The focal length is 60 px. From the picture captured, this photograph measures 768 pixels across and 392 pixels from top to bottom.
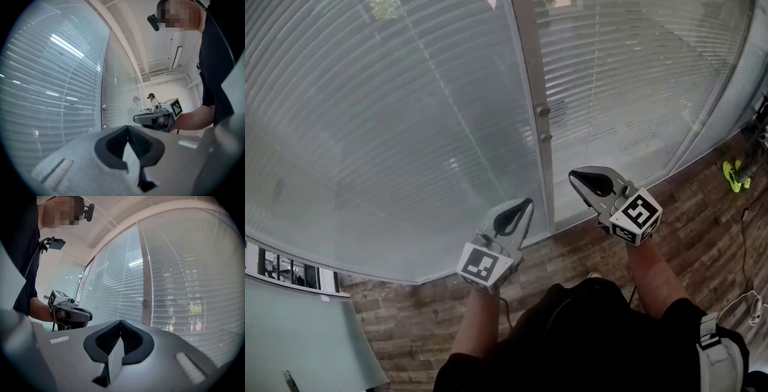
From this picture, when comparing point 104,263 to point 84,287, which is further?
point 84,287

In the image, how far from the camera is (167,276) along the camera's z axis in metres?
0.193

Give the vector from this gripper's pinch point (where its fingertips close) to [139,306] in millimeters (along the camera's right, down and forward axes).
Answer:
(90, 17, 150)

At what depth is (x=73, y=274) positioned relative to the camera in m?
1.340

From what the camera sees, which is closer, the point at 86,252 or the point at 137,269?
the point at 137,269

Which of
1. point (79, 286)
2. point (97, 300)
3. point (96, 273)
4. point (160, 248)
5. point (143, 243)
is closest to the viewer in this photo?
point (160, 248)

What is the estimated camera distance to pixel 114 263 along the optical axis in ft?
1.695

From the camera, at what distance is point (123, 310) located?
31.6 cm

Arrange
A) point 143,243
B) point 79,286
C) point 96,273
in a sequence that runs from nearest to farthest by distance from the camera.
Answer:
1. point 143,243
2. point 96,273
3. point 79,286

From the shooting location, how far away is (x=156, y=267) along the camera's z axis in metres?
0.235

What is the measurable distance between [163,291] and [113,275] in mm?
374

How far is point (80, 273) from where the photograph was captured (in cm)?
150.8

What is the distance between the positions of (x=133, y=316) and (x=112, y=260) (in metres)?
0.542

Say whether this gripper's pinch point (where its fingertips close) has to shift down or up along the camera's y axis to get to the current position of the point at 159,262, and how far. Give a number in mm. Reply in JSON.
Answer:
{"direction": "up", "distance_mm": 191}

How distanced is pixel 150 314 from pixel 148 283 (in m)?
0.128

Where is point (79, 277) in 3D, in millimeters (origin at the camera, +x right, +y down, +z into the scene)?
(-1246, -417, 1466)

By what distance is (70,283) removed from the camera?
1288 millimetres

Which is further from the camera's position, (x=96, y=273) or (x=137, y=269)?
(x=96, y=273)

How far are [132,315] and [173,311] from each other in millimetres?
175

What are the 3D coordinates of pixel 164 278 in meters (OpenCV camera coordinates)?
(0.175, -0.054, 0.201)

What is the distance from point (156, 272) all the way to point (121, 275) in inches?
9.46

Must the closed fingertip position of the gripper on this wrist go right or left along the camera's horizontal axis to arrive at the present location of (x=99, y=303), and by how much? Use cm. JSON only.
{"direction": "left", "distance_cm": 18.3}

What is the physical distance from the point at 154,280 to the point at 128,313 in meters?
0.199

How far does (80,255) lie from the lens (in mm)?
1508

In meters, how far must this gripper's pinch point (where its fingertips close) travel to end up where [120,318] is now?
0.231

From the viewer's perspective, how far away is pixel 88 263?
1.534 meters

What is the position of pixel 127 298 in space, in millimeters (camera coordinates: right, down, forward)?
(36, 40, 316)
